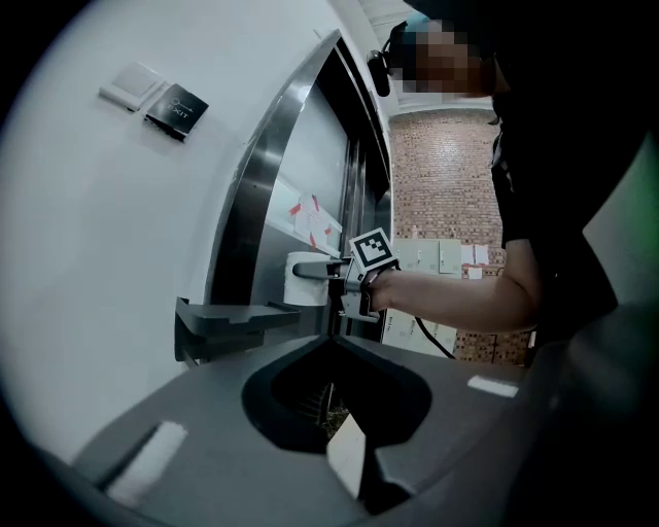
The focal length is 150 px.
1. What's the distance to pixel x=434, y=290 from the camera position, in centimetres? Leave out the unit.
19.6
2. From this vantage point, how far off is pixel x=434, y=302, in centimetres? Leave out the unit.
19.3
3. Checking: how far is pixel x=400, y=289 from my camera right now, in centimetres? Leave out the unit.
22.0
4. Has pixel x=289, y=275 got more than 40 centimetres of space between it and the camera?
No
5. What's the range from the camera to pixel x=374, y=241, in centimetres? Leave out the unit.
23.6
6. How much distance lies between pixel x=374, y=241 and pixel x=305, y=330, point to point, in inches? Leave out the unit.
10.5
